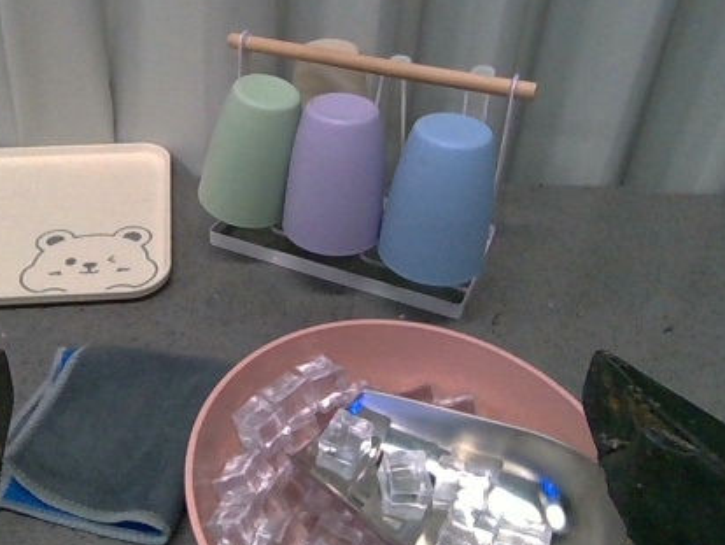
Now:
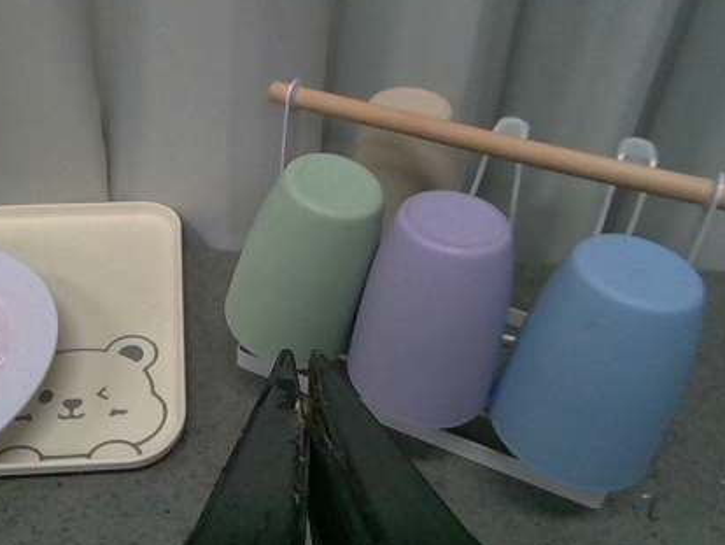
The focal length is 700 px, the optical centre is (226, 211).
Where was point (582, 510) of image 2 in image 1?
[446, 320]
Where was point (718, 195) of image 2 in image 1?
[513, 87]
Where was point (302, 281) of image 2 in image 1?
[247, 157]
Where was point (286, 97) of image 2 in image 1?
[239, 43]
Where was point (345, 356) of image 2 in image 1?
[282, 216]
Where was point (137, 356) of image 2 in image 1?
[136, 238]
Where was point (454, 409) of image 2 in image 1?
[347, 240]
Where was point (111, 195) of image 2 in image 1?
[116, 137]
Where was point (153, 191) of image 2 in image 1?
[148, 133]
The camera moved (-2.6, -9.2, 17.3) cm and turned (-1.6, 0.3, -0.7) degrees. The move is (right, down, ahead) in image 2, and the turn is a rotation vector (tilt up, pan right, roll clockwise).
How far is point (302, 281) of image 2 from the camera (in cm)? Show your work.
In image 1: (247, 157)
Lens distortion: small
Corrected for the turn = (247, 157) rotated by (1.6, -0.3, 0.7) degrees = (244, 138)
Parallax in y = 138 − 281 = -143 px
Pixels from centre = 138 − 211 = -73 px
Depth = (focal length × move down − pixels from centre × move ahead) ÷ parallax = (700 × (-9.2) − (-73) × 17.3) ÷ (-143) = (-6440 − (-1262.9)) ÷ (-143) = -5177.1 ÷ (-143) = 36.2 cm
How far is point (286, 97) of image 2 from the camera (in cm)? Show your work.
In image 1: (239, 43)
Lens distortion: small
Corrected for the turn = (239, 43) rotated by (1.6, -0.3, 0.7) degrees = (238, 22)
Parallax in y = 22 − 97 = -75 px
Pixels from centre = 22 − 211 = -189 px
Depth = (focal length × move down − pixels from centre × move ahead) ÷ parallax = (700 × (-9.2) − (-189) × 17.3) ÷ (-75) = (-6440 − (-3269.7)) ÷ (-75) = -3170.3 ÷ (-75) = 42.3 cm
